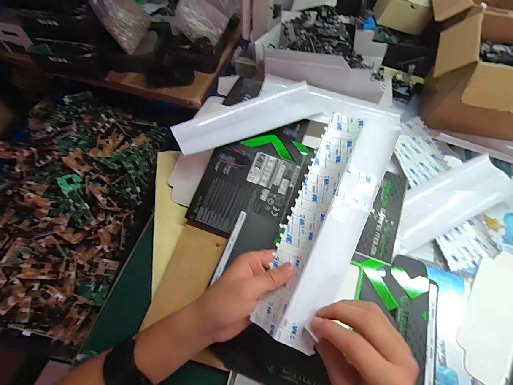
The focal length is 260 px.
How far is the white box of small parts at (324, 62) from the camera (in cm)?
56.5
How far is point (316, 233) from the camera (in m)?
0.293
